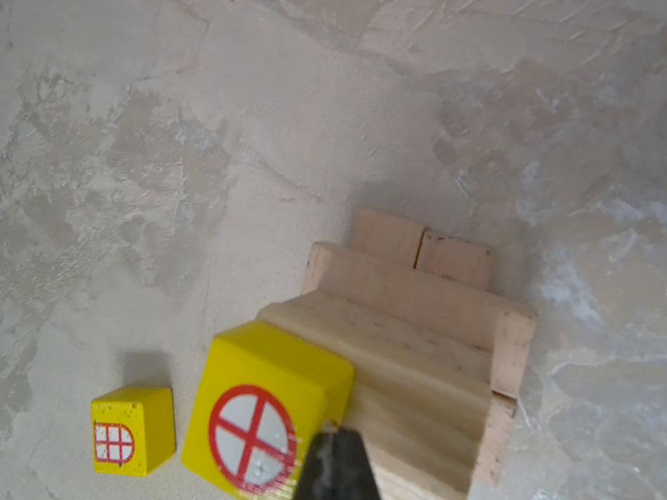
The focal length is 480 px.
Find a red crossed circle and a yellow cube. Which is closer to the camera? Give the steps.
Red crossed circle: at (269, 407), depth ≈ 9.9 cm
Yellow cube: at (134, 413), depth ≈ 20.0 cm
Depths: 9.9 < 20.0
Closer to the camera: red crossed circle
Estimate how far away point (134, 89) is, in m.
0.233
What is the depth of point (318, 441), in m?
0.089
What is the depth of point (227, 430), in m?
0.102
